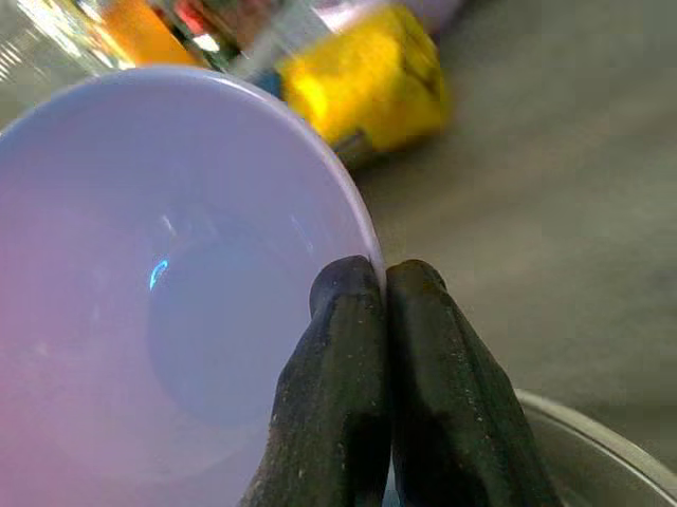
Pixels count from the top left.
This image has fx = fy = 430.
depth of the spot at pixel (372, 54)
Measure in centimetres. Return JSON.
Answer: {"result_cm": 23.0}
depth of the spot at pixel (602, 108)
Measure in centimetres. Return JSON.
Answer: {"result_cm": 20.6}
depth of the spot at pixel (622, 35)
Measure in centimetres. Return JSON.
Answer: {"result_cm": 22.7}
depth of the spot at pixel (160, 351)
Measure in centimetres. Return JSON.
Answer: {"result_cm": 15.4}
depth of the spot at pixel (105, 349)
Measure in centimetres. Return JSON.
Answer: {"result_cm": 15.4}
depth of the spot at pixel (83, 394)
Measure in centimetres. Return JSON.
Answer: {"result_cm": 15.0}
